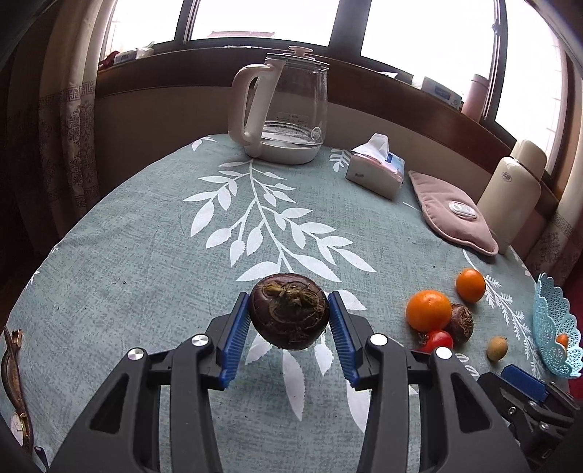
### What does the small brown fruit at 288,306 measure across?
40 millimetres.

### What's the range from the camera to the small brown fruit at 288,306?
103 millimetres.

